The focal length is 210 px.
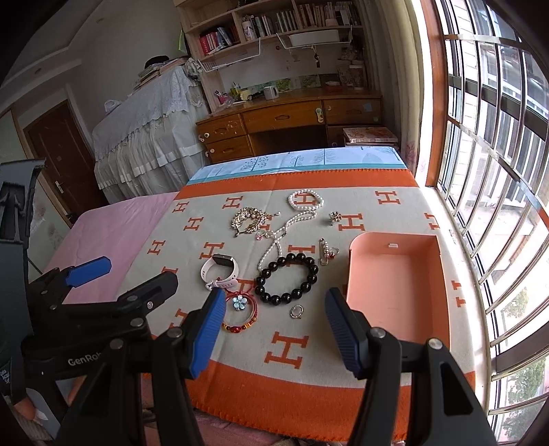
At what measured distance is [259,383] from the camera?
21.0 centimetres

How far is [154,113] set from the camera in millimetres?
1199

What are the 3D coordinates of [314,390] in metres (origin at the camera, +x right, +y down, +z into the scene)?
(0.045, 0.178, 0.191)

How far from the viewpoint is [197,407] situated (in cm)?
19.3

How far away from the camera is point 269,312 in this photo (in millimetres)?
279

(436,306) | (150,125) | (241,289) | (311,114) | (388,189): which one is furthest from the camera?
(150,125)

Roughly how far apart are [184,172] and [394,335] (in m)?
1.600

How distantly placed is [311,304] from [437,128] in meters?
0.970

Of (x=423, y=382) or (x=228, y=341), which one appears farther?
(x=228, y=341)

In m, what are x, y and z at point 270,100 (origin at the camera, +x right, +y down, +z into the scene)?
(-0.032, -0.866, 1.136)

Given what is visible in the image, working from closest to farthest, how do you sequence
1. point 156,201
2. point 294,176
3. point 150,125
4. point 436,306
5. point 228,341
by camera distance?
point 436,306 → point 228,341 → point 294,176 → point 156,201 → point 150,125

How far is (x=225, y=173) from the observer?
0.619m

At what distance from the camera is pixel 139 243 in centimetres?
70.8

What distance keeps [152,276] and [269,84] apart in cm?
164.3

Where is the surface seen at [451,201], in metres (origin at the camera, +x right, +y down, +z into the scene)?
(0.839, -0.168, 0.730)

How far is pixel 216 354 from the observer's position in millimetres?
248

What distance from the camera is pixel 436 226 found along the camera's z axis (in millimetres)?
297

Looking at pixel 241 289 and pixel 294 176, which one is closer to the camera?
pixel 241 289

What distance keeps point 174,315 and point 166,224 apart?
28.4cm

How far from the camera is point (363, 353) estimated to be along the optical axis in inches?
2.62

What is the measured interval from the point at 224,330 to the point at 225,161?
4.398 ft

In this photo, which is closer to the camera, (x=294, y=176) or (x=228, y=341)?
(x=228, y=341)

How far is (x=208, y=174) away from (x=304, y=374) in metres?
0.639
